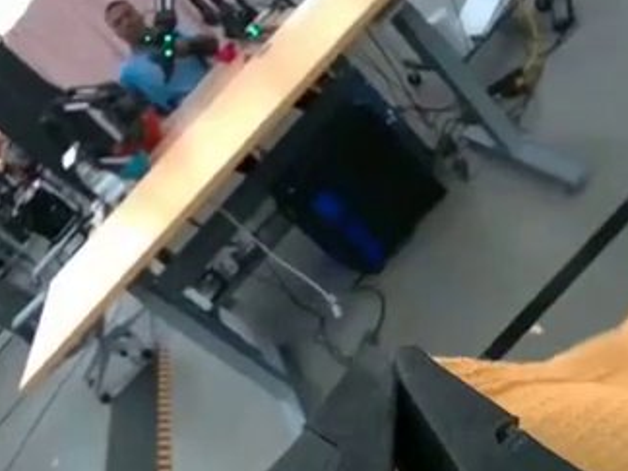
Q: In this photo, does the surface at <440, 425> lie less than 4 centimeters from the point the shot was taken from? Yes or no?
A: no
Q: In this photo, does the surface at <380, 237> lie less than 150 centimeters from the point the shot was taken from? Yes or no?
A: no
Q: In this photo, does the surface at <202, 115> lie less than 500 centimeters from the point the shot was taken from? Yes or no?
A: yes
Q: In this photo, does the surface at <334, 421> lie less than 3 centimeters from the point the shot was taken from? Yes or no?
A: no
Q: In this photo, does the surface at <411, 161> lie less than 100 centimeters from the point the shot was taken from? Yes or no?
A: no
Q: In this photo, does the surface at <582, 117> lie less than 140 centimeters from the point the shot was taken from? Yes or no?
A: no
